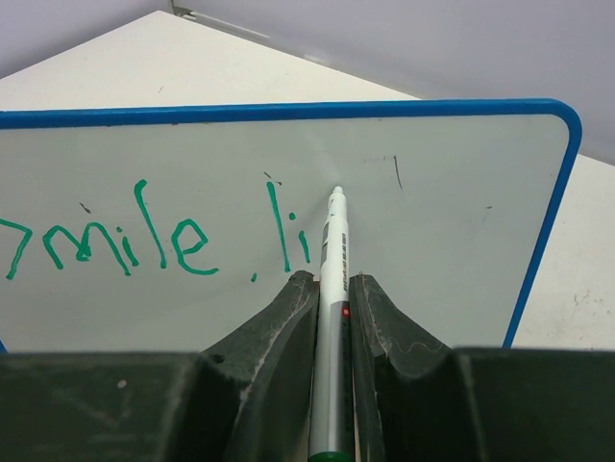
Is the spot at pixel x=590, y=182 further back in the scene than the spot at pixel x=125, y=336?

Yes

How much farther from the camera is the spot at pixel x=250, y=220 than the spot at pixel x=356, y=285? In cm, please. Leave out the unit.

7.8

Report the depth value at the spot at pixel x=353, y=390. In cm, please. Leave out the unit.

9.5

